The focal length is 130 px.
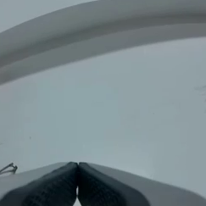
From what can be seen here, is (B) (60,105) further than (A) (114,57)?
No

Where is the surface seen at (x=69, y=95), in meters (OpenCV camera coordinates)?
(-0.145, -0.033, 0.535)

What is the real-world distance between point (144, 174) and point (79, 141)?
0.321 meters

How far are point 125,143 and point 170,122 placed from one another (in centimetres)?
22.0

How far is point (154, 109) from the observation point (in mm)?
556

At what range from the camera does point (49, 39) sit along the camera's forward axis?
55.6 centimetres

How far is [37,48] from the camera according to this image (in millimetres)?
550

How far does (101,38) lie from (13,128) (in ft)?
1.978

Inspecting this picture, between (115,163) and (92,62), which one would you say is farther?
(92,62)

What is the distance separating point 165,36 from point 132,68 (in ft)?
0.895

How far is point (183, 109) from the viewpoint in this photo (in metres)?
0.567

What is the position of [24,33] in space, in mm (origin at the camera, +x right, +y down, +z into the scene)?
(-334, -309, 446)

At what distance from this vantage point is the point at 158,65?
58.4cm

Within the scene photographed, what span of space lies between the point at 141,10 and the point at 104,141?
0.632 m

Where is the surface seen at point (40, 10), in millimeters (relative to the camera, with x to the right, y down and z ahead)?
(-236, -373, 400)

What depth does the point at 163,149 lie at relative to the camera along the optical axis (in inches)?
21.18

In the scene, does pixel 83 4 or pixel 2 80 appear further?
pixel 2 80

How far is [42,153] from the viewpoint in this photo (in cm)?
49.5

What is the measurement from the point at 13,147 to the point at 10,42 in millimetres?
502

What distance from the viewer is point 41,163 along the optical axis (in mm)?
488

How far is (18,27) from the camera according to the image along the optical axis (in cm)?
40.0
